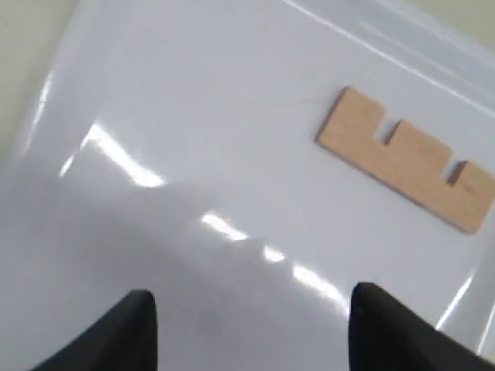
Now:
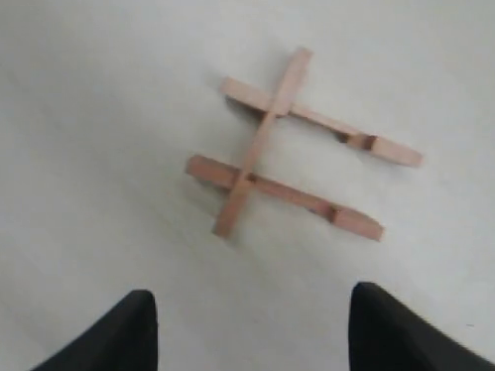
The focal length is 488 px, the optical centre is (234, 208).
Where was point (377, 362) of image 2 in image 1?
on the gripper
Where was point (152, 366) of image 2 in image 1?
on the gripper
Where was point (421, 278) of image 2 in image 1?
out of view
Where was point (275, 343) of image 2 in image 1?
out of view
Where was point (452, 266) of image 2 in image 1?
out of view
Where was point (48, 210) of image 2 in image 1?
out of view
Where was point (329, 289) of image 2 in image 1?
out of view
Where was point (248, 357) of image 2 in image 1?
out of view
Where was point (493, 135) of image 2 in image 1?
out of view
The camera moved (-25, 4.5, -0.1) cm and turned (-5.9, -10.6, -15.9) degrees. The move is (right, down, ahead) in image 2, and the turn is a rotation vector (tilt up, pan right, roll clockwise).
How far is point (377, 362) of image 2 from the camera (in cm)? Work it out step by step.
Match in image 1: it moves with the camera, so can't triangulate
Estimated depth ≈ 9.9 cm
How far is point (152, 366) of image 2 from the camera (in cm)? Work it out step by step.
Match in image 1: it moves with the camera, so can't triangulate
Estimated depth ≈ 11.2 cm
